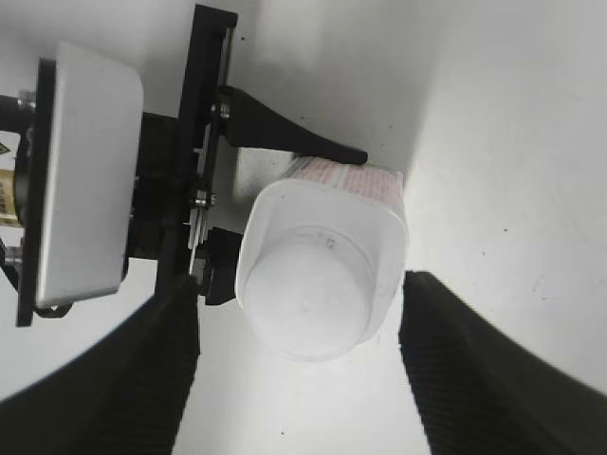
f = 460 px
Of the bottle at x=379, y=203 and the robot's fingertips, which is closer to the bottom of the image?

The robot's fingertips

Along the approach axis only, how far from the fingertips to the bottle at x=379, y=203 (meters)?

0.044 m

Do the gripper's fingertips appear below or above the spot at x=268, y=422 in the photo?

Above

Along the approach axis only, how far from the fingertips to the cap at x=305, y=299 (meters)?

0.012 m

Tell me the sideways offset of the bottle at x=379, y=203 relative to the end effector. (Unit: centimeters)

Right 2.8 cm

